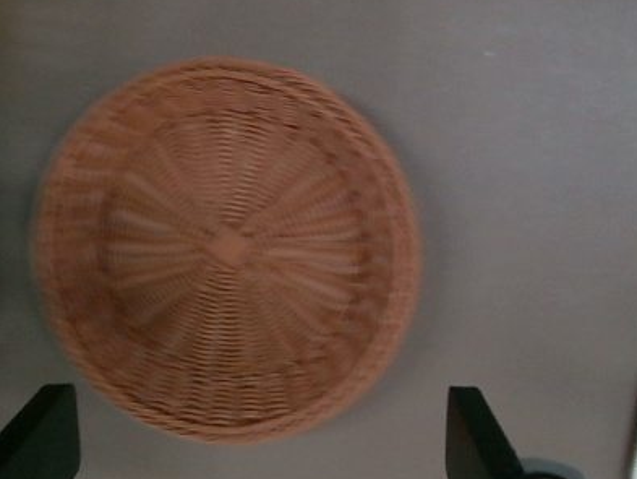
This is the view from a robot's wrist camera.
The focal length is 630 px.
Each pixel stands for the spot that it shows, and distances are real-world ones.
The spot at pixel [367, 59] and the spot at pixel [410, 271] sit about 17.1 centimetres from each other.
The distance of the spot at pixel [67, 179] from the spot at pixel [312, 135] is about 19.2 centimetres.
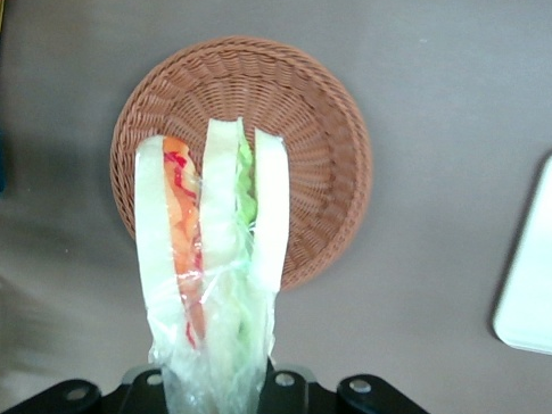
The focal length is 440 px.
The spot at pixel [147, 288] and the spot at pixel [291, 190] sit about 42.2 centimetres from each other.
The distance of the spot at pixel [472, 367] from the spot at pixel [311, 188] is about 33.4 centimetres.
